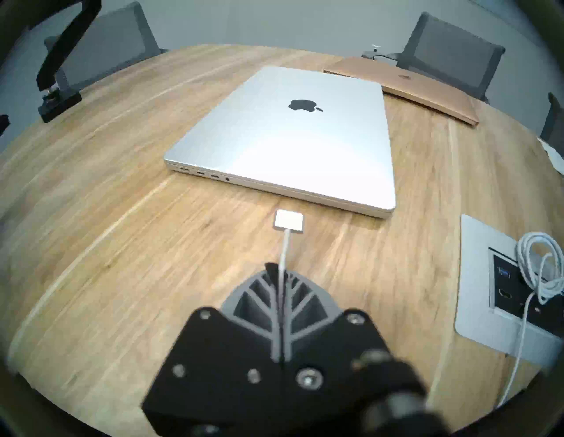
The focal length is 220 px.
How far into the scene is the silver MacBook at (290,137), counting from the camera? Report lengths in inches.
8.9 in
Distance, the silver MacBook at (290,137) to point (134,44)? Report lengths in inches.
40.1 in
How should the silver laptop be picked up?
Gently, supporting it from underneath.
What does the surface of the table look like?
It has a light brown wood grain with streaks running across it.
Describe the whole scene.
A robot gripper reaches over a round wooden table towards a white cable end, with closed laptops lying beyond it. A panel with ports and a coiled white cable is on the right side of the table. Dark office chairs stand around the far edge.
